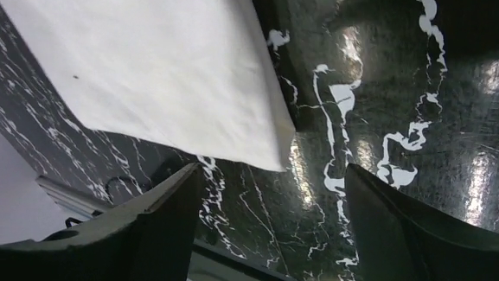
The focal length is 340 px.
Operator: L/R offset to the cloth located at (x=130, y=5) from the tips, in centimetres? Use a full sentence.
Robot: The side offset from the fingertips to the cloth located at (x=130, y=5) works out to 8.4 centimetres to the left.
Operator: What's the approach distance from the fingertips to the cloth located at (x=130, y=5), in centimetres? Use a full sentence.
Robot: Moving straight along its axis, the tool tip reaches the level of the cloth located at (x=130, y=5) after 10.0 centimetres.
